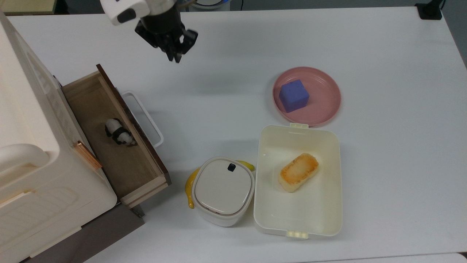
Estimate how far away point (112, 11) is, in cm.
53.1
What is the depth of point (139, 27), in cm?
66.2
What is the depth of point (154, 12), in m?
0.549
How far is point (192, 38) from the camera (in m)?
0.646
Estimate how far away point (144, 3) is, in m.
0.526
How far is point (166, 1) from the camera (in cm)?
54.1
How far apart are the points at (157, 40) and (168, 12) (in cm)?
10.5
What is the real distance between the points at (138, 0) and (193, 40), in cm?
14.8
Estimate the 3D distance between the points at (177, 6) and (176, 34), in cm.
5.9
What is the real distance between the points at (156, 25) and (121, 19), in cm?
6.5
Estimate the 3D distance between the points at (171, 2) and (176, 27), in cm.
6.5
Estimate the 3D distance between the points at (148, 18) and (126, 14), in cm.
4.5
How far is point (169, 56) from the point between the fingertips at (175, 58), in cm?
2.1
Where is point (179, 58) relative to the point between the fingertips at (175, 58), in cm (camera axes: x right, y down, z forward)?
1.2, 0.4, -2.0
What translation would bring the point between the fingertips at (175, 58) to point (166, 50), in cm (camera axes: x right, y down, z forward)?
-1.2, -1.0, -3.5
